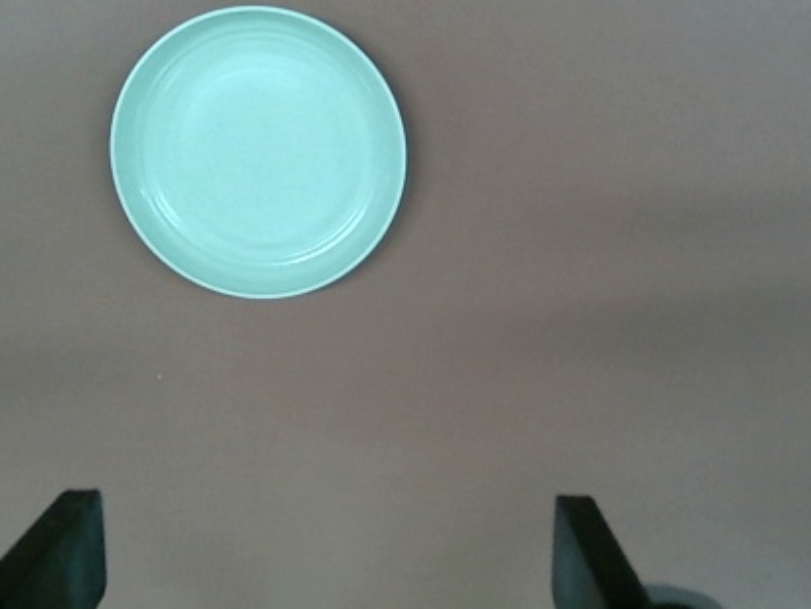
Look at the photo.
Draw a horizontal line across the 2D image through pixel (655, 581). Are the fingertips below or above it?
Above

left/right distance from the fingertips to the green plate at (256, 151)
Left: 7.7 cm

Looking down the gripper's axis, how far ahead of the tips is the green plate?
38.3 cm

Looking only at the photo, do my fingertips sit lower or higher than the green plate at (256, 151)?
Lower

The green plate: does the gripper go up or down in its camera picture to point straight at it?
Up

